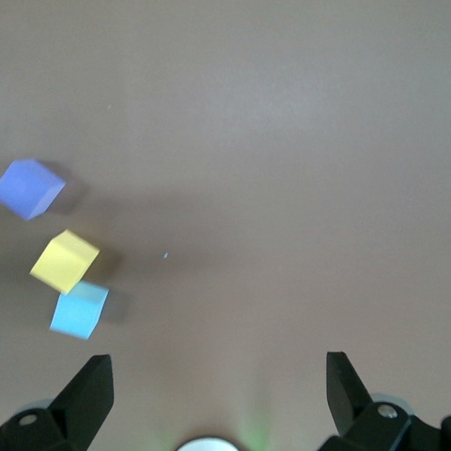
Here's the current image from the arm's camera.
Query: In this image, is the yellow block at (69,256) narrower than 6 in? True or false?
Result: true
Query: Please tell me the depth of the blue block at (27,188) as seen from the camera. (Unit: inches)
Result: around 20 in
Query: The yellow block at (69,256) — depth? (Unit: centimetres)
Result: around 53 cm
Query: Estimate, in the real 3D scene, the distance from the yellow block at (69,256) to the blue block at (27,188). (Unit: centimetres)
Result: around 11 cm
